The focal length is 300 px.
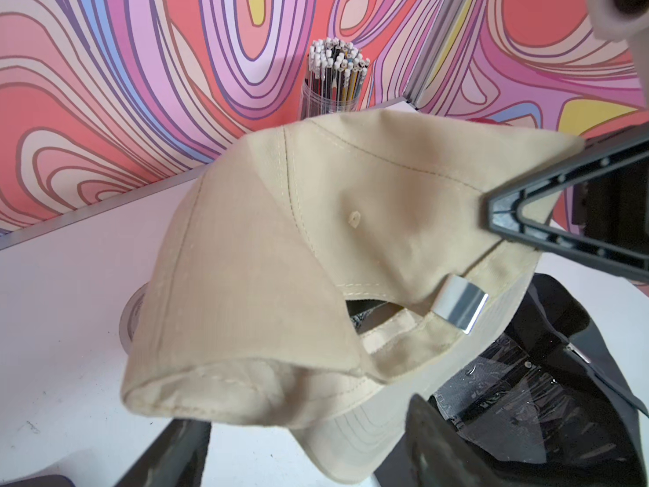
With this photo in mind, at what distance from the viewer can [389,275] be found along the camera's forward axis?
0.162m

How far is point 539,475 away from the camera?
26.4 centimetres

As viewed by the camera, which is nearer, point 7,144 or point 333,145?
point 333,145

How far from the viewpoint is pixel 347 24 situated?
518mm

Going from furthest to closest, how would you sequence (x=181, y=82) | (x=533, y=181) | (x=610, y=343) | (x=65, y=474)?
1. (x=610, y=343)
2. (x=181, y=82)
3. (x=65, y=474)
4. (x=533, y=181)

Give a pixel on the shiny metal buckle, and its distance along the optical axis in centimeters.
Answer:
(458,309), 14.7 centimeters

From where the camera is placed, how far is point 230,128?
1.621 ft

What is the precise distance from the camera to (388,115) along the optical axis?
0.570ft

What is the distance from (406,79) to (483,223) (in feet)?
2.330

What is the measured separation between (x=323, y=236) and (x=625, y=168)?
0.150 metres

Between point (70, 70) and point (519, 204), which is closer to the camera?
point (519, 204)

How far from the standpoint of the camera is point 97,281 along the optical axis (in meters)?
0.346

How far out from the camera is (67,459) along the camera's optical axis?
0.834ft

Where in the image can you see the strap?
[412,350]

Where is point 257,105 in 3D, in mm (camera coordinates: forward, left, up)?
(500, 117, 222)

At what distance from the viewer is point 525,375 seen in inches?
14.50

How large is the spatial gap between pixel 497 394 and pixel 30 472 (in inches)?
18.97

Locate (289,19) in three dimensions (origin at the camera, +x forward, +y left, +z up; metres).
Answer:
(0.440, 0.054, 0.315)

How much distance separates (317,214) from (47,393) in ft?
1.081
